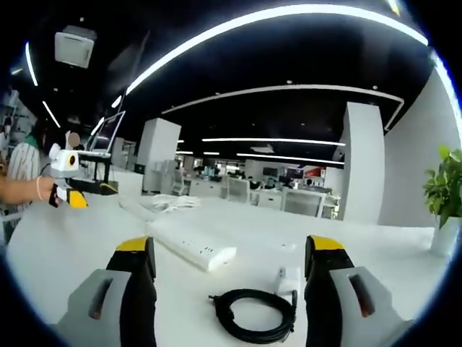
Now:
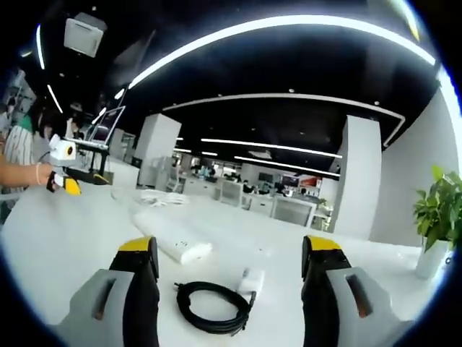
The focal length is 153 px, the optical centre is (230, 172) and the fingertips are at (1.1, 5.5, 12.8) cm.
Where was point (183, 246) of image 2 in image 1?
[209, 253]
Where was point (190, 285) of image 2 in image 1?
[228, 295]
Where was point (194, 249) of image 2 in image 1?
[220, 255]
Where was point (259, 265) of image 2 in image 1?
[287, 262]
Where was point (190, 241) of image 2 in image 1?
[215, 246]
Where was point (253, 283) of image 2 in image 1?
[292, 282]
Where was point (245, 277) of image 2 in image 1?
[283, 277]
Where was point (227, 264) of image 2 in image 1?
[254, 265]
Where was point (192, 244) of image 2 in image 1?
[217, 250]
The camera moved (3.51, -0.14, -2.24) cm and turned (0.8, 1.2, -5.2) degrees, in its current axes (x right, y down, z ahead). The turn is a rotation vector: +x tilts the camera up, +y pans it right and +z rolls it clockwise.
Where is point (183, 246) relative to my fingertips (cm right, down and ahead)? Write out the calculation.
Same point in image 1: (209, 253)
Lens distortion: too large to triangulate
Estimated depth ~ 26.1 cm
Right of the camera ~ -9.0 cm
Down from the camera ~ 14.3 cm
From the fingertips = (right, down, depth) - fingertips = (-9.0, 14.3, 26.1) - (1.1, 5.5, 12.8) = (-10.1, 8.8, 13.3) cm
Between the fingers? no
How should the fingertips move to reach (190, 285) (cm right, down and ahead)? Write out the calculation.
Same point in image 1: (228, 295)
Lens distortion: too large to triangulate
Estimated depth ~ 16.8 cm
Right of the camera ~ -5.5 cm
Down from the camera ~ 15.9 cm
From the fingertips = (right, down, depth) - fingertips = (-5.5, 15.9, 16.8) - (1.1, 5.5, 12.8) = (-6.6, 10.4, 4.0) cm
Between the fingers? no
